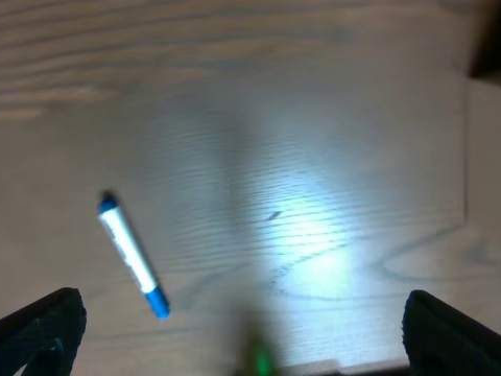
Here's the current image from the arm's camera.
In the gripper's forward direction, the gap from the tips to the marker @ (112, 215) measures 18.0cm.
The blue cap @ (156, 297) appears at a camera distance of 33.0cm.
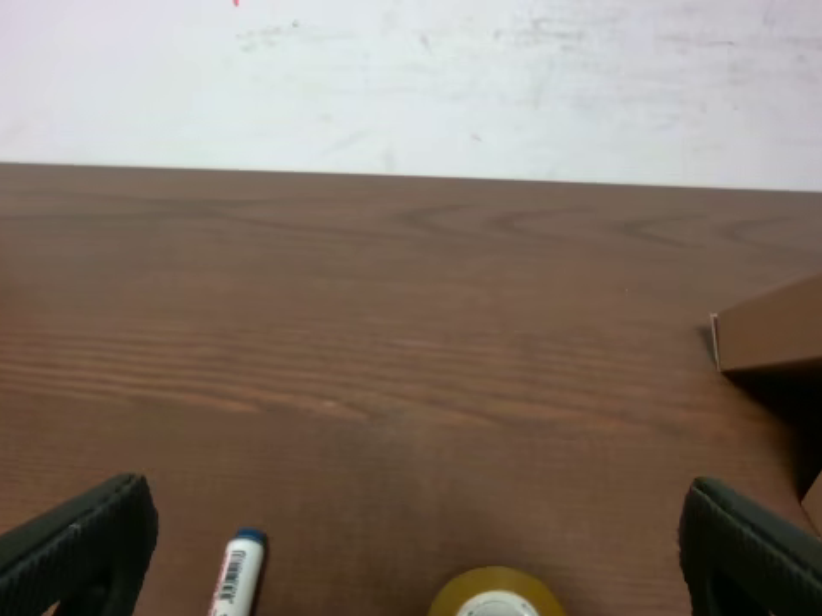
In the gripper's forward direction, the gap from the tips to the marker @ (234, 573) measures 8.3cm.
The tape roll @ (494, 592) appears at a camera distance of 21.4cm.
